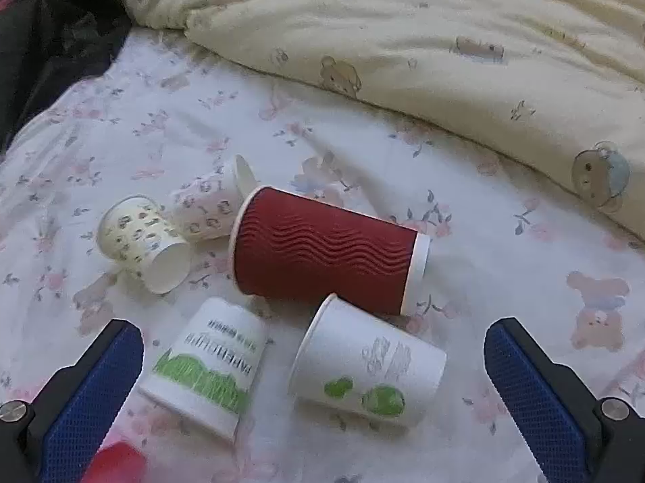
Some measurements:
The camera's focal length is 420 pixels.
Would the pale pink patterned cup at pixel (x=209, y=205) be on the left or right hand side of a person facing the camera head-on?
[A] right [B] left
A
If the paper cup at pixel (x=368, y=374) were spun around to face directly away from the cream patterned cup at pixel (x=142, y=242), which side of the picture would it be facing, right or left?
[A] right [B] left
A
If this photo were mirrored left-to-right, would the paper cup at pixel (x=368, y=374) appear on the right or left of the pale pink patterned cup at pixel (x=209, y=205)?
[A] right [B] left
B
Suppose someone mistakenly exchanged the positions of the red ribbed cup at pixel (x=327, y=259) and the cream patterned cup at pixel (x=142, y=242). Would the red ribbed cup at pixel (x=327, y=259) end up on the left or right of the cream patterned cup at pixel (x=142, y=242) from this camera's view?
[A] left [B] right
A
